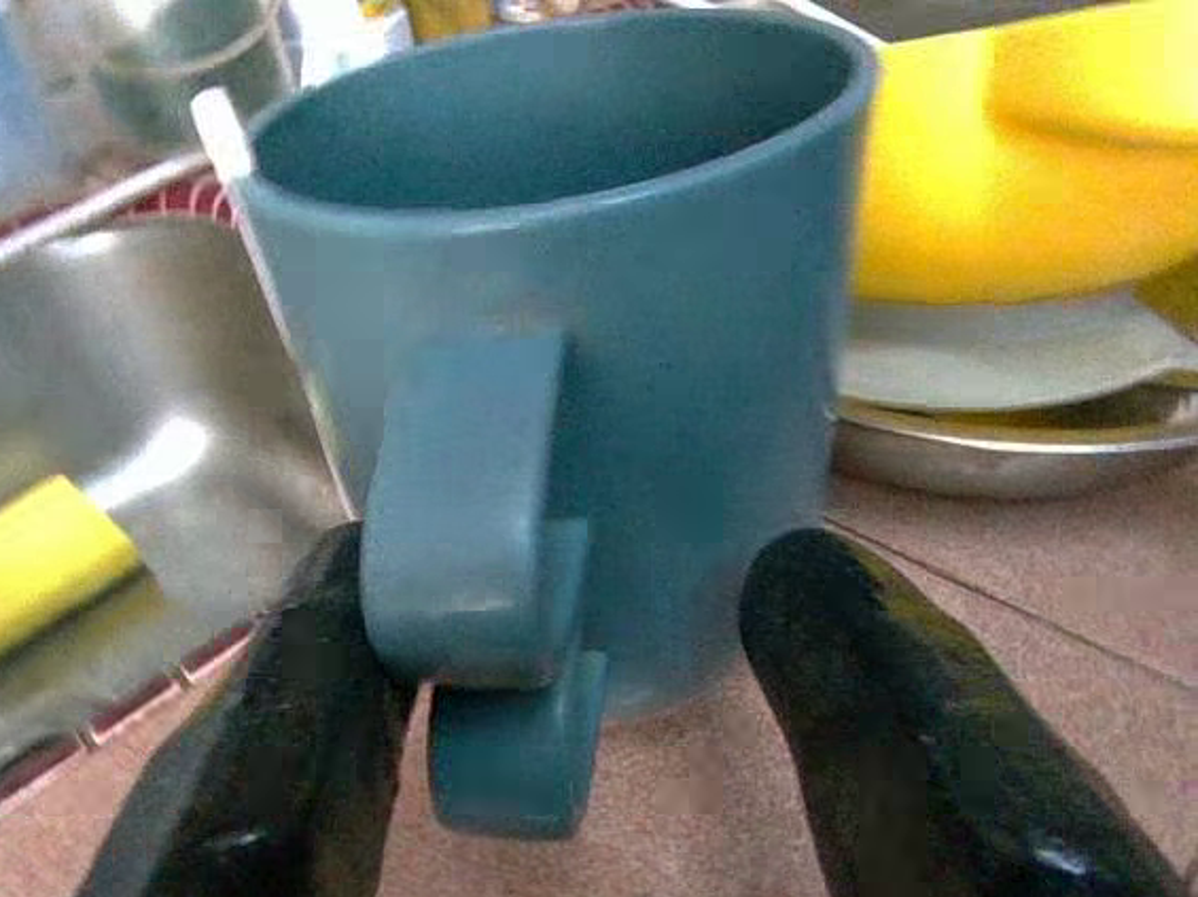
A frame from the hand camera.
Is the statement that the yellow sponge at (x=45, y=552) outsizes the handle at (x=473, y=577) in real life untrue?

no

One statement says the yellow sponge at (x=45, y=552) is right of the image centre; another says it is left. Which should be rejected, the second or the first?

the first

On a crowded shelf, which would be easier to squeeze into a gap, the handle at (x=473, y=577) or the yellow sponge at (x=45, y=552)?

the handle

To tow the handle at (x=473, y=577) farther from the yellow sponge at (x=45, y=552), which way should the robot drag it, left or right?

right

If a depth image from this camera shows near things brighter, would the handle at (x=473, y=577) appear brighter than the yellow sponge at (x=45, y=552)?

yes

